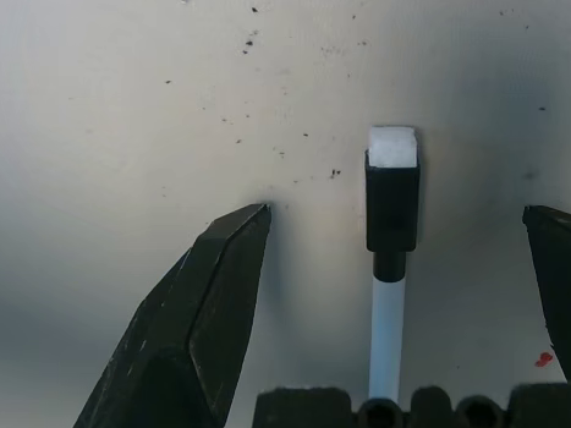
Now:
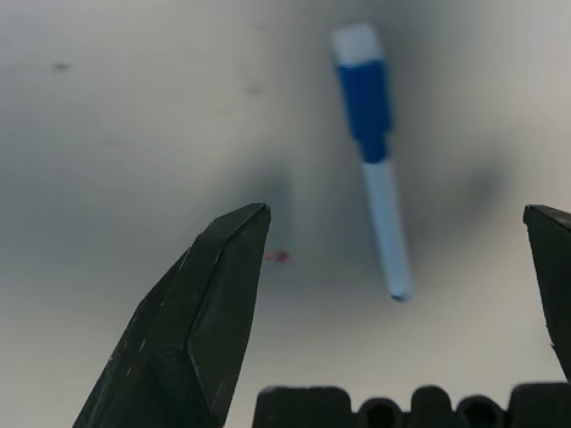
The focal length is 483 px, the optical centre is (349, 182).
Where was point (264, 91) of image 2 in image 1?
[555, 172]
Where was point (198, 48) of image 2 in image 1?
[488, 135]
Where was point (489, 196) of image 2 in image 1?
out of view
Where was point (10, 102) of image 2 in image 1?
[299, 211]
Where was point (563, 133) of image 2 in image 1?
out of view
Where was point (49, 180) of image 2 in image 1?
[324, 286]
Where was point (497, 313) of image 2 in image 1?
out of view
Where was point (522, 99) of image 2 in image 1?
out of view
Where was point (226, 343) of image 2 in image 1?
on the gripper
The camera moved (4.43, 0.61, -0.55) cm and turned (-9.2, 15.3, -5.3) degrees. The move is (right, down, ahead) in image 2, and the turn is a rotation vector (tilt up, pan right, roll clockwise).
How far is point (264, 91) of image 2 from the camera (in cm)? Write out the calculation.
Match in image 1: (555, 172)
Lens distortion: small
Without the rotation = (555, 172) rotated by (9.2, -15.3, 5.3) degrees = (420, 109)
Shift in x = 420 − 264 = 156 px
Pixels from centre = 420 − 349 = 71 px
Depth = (focal length × move right − pixels from centre × move ahead) ÷ shift = (483 × 4.43 − 71 × (-0.55)) ÷ 156 = (2139.69 − (-39.05)) ÷ 156 = 2178.74 ÷ 156 = 14.0 cm
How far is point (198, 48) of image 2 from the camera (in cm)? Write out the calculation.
Match in image 1: (488, 135)
Lens distortion: small
Without the rotation = (488, 135) rotated by (9.2, -15.3, 5.3) degrees = (364, 65)
Shift in x = 364 − 198 = 166 px
Pixels from centre = 364 − 349 = 15 px
Depth = (focal length × move right − pixels from centre × move ahead) ÷ shift = (483 × 4.43 − 15 × (-0.55)) ÷ 166 = (2139.69 − (-8.25)) ÷ 166 = 2147.94 ÷ 166 = 12.9 cm
